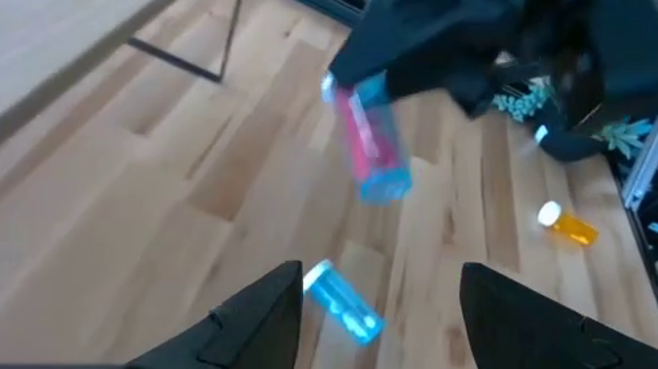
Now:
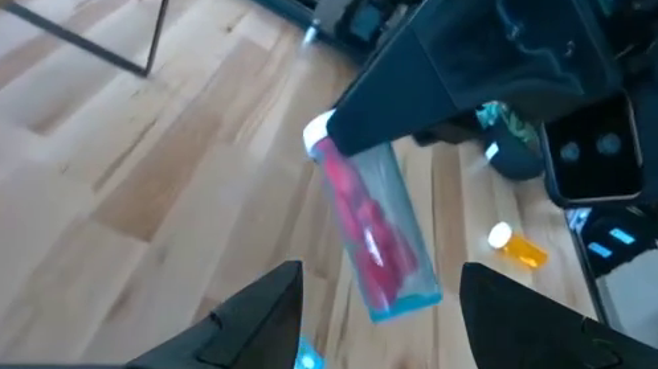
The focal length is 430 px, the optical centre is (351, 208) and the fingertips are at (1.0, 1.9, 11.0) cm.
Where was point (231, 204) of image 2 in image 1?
[297, 189]
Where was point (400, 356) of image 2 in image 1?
[453, 320]
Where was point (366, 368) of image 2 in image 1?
[421, 330]
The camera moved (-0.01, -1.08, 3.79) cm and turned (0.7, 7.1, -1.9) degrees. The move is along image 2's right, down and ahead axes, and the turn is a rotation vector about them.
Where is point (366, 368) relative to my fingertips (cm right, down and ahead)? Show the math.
Same point in image 1: (421, 330)
Lens distortion: small
Without the rotation = (421, 330) rotated by (-0.7, -7.1, 1.9) degrees = (363, 336)
Disparity in y = 336 − 368 = -32 px
Pixels from centre = 336 − 208 = 128 px
Depth = (focal length × move down − pixels from centre × move ahead) / disparity = (430 × (-1.08) − 128 × 3.79) / (-32) = (-464.4 − 485.12) / (-32) = -949.52 / (-32) = 29.7 cm
Right of the camera = (x − centre x) × depth / focal length = (366 − 351) × 29.7 / 430 = 1.0 cm
Down from the camera = (y − centre y) × depth / focal length = (368 − 208) × 29.7 / 430 = 11.1 cm
Offset = (right, down, depth) − fingertips = (1.0, 11.1, 29.7) − (1.0, 1.9, 11.0) = (0.0, 9.2, 18.7) cm
Between the fingers? no
